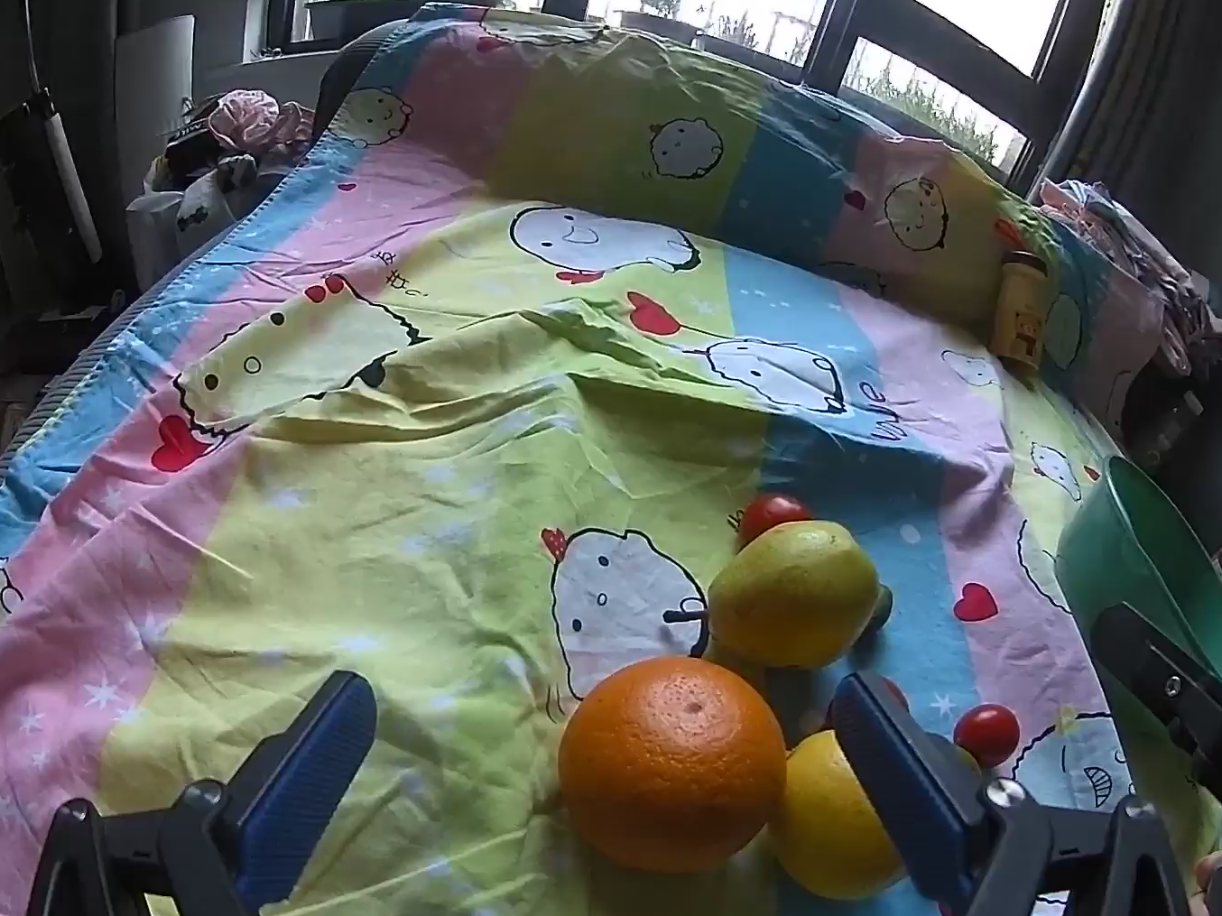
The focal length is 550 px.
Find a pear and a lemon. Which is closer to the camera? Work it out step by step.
Pear: pixel (793, 598), depth ≈ 17.2 cm
Lemon: pixel (828, 838), depth ≈ 12.1 cm
Compare the depths: 12.1 < 17.2
Closer: lemon
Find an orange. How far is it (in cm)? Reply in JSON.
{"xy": [673, 757], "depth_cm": 12.0}
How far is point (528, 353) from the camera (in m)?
0.277
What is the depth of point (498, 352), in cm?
26.9
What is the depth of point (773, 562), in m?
0.179
